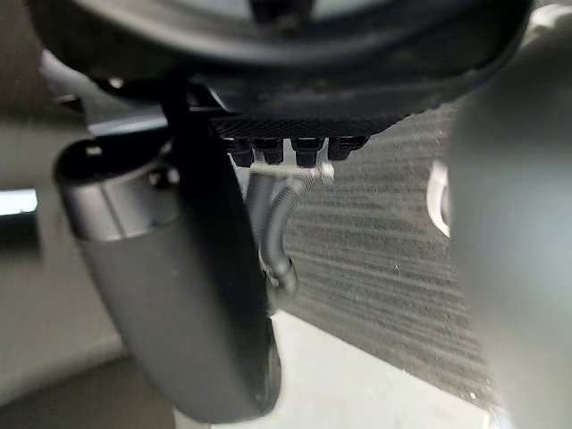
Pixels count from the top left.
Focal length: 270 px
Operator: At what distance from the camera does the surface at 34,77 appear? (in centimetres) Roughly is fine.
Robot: 12
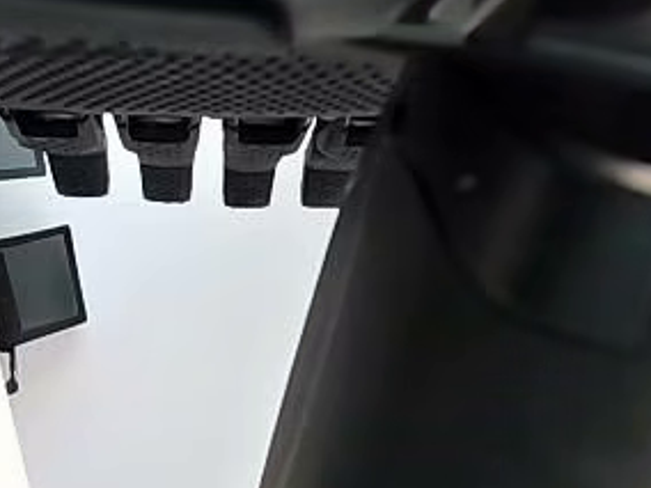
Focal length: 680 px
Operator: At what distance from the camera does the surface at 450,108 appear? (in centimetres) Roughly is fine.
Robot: 5
